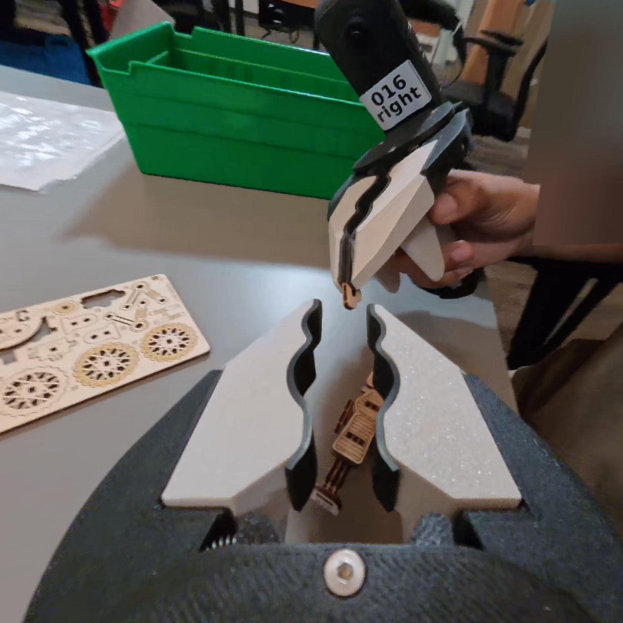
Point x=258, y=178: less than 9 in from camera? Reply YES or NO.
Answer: NO
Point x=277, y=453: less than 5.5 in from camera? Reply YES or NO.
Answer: YES
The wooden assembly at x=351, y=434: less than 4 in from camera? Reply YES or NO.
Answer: NO
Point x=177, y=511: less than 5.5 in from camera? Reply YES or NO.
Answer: YES
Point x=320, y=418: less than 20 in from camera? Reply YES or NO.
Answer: YES
